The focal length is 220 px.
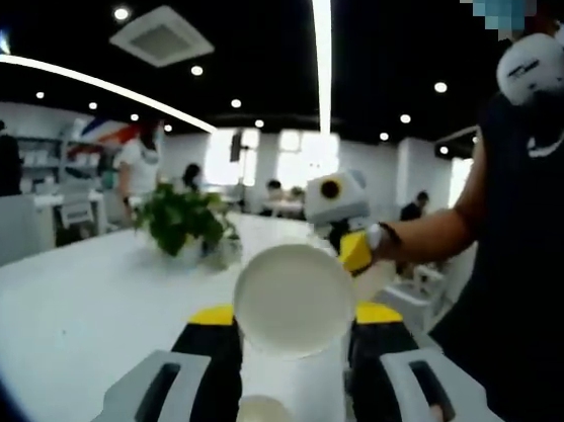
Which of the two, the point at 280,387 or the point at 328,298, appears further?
the point at 280,387

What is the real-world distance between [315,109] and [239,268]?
457.7 centimetres

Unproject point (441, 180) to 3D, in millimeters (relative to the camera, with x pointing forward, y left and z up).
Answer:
(4002, -3737, 725)

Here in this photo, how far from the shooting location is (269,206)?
3644mm

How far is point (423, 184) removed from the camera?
4155 millimetres

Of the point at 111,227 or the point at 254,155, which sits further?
the point at 254,155

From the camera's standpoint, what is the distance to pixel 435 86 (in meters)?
2.192

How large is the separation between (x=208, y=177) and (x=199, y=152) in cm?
81.5

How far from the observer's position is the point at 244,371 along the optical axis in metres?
0.319

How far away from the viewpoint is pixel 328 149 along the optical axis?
5.362m

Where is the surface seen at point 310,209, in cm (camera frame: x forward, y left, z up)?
(27.0, -3.6, 0.1)

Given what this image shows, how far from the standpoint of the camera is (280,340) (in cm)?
8.0

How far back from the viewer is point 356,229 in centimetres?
24.2

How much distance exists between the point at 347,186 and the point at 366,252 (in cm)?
8.3

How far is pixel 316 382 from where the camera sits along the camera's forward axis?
30.4 cm

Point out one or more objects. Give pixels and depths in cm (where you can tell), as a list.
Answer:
- potted plant (180, 222): 65.7 cm
- white table (63, 319)
- paper cup (294, 299): 9.0 cm

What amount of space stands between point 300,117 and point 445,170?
370.3cm

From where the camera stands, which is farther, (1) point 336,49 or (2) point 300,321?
(1) point 336,49
